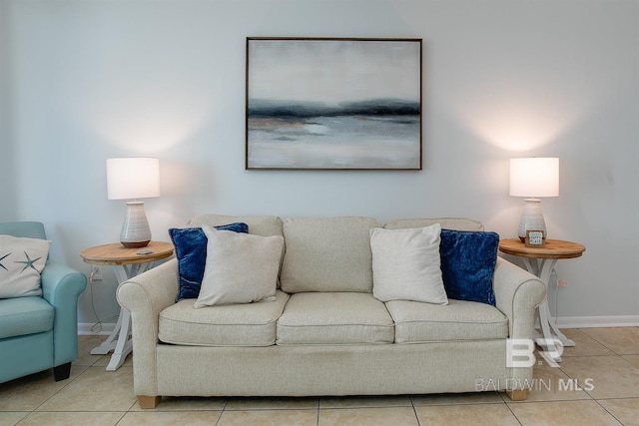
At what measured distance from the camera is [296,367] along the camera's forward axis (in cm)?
204

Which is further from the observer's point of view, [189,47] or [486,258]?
[189,47]

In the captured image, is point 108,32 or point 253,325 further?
point 108,32

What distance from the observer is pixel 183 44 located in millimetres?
2951

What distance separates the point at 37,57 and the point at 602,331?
455cm

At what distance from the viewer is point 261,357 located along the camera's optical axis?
203cm

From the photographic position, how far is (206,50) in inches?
116

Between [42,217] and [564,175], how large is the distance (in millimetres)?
3860

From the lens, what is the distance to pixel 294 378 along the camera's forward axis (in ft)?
6.71

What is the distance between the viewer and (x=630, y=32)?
3.04 meters

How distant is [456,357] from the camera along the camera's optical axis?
6.72ft

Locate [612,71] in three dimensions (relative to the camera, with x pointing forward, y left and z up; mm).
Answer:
(3043, -2172, 1051)

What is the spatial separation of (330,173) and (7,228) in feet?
7.09

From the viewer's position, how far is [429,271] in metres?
2.28

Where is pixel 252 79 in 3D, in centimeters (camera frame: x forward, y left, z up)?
(294, 48, 96)

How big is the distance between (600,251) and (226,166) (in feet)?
9.47

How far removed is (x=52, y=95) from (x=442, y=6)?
2.88 m

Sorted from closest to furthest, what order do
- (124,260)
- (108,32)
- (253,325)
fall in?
(253,325) → (124,260) → (108,32)

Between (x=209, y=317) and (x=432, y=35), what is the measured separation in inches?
96.6

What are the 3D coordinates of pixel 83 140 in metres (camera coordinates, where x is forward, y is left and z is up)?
(2.97, 1.71, 0.53)

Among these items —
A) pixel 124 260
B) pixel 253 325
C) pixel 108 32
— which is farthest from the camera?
pixel 108 32

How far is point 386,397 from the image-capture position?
7.07 feet

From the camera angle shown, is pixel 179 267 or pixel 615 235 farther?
pixel 615 235
